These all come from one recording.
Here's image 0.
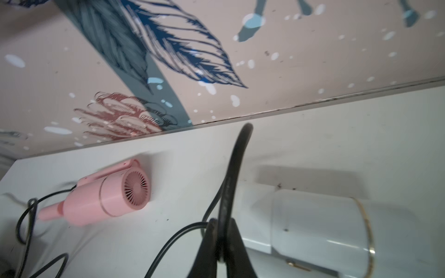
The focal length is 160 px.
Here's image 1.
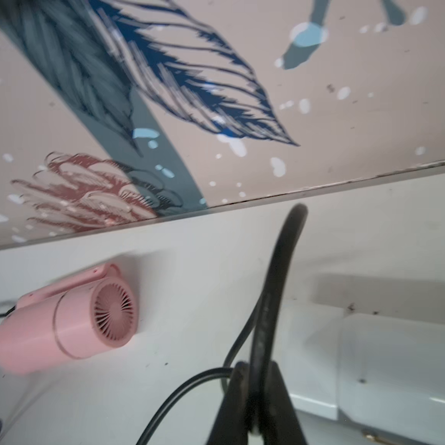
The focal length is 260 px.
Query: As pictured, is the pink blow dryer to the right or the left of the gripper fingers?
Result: Left.
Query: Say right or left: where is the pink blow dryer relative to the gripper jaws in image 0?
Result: Left.
